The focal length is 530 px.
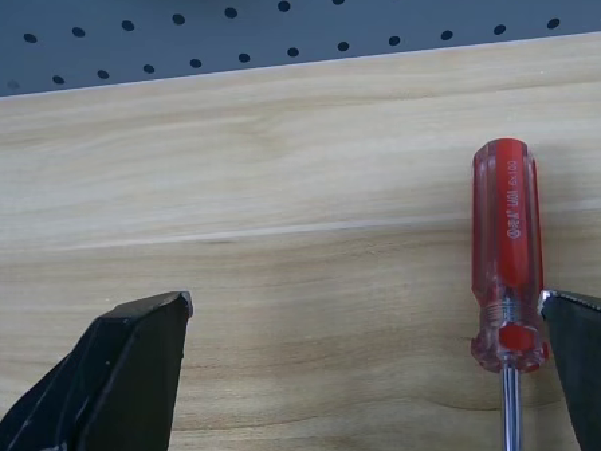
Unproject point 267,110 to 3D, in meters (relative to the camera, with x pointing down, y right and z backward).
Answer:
(-0.052, -0.015, -0.244)

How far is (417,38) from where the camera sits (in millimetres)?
243

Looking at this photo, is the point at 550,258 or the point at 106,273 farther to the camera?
the point at 106,273

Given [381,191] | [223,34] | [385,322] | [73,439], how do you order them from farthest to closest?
1. [223,34]
2. [381,191]
3. [385,322]
4. [73,439]

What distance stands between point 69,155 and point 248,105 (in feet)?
0.283

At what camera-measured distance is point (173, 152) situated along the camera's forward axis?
24.0 cm

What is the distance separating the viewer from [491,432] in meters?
0.146

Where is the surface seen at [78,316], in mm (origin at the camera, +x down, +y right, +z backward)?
(34, -83, -199)

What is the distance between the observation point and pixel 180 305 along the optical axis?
100 mm

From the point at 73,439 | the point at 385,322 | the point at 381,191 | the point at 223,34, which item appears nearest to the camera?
the point at 73,439

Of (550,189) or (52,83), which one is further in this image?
(52,83)

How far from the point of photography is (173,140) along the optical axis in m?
0.244

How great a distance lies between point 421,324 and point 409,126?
3.57 inches

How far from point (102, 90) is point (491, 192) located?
0.198 m

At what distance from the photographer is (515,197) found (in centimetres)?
17.0

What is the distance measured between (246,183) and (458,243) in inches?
3.52

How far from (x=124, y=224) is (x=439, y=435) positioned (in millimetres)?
147

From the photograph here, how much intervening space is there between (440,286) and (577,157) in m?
0.077

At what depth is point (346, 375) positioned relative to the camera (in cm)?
16.5

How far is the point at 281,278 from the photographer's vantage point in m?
0.192

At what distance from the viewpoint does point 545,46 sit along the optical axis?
23.4 cm

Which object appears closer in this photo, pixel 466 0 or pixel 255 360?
pixel 255 360

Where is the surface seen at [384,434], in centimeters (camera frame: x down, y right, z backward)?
(6.2, 2.5, -15.2)
